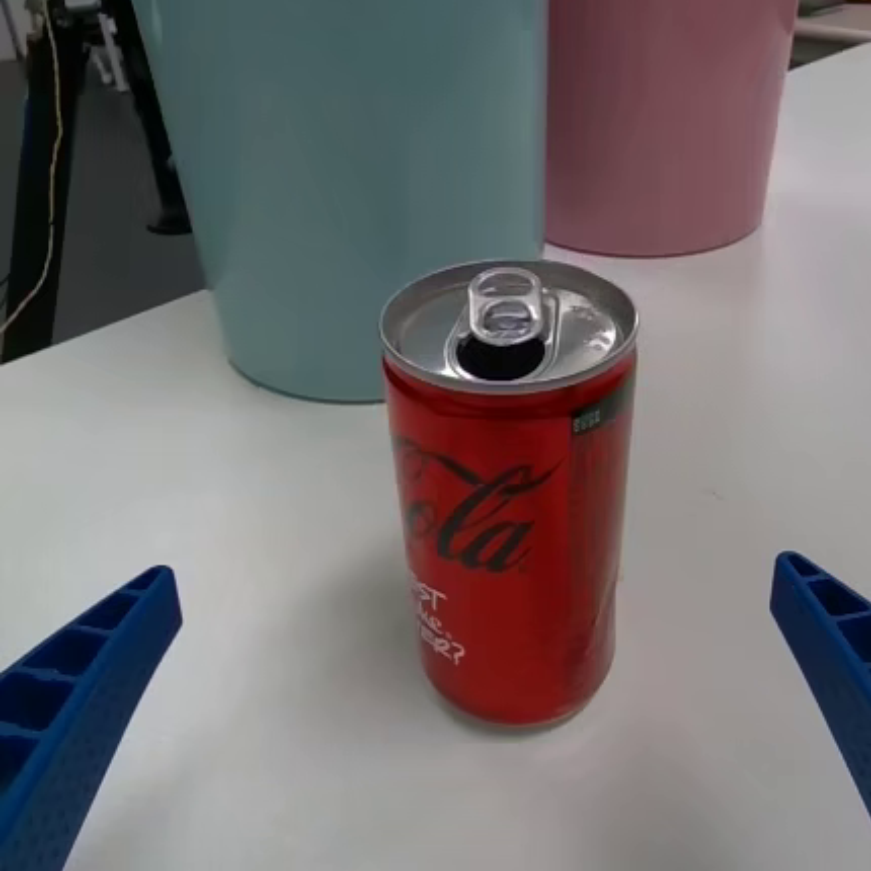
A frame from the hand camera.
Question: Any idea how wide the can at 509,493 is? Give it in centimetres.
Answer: Maybe 4.9 cm.

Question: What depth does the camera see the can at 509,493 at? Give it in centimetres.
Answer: The depth is 15.3 cm.

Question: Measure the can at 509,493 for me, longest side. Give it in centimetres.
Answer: 11.1 cm, roughly.

